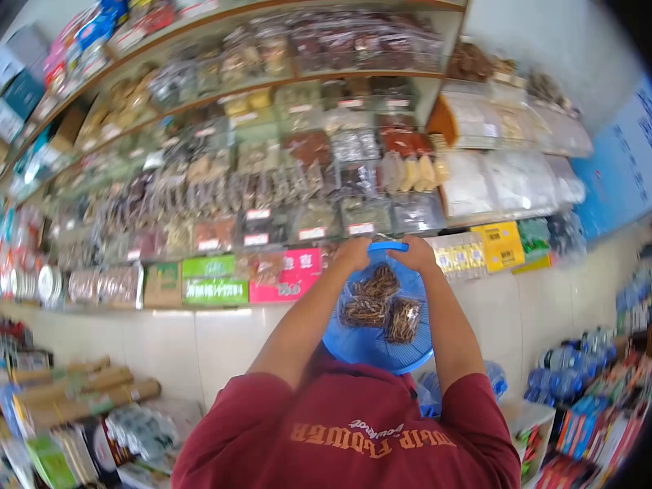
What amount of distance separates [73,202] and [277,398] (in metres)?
1.89

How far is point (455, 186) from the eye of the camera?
954mm

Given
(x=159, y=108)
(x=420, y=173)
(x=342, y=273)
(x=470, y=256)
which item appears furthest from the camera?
(x=470, y=256)

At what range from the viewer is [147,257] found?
930 mm

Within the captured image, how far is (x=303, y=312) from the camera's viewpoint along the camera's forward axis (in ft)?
1.51

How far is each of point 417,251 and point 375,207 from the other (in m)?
0.41

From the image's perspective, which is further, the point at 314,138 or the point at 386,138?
the point at 314,138

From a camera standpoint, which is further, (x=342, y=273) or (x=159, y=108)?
(x=159, y=108)

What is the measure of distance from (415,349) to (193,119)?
1209mm

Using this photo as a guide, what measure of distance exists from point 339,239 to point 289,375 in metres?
0.64

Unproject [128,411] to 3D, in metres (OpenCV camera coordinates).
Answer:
(-1.210, 1.057, 0.926)

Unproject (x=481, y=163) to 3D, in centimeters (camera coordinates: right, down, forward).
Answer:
(74.4, -38.3, 97.4)

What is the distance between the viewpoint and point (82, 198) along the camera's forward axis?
97.2 centimetres

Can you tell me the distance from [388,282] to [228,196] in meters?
0.61

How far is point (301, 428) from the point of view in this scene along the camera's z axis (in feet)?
0.76

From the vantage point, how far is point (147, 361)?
1.53m

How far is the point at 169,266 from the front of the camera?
3.192ft

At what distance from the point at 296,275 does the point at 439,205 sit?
2.137ft

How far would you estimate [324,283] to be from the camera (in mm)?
520

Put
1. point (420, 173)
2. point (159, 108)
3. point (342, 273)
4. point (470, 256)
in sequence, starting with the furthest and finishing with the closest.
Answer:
1. point (470, 256)
2. point (420, 173)
3. point (159, 108)
4. point (342, 273)

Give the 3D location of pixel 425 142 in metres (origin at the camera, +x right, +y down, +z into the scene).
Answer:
(0.425, -0.428, 0.934)

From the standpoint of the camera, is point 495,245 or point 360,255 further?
point 495,245

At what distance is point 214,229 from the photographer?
961 millimetres
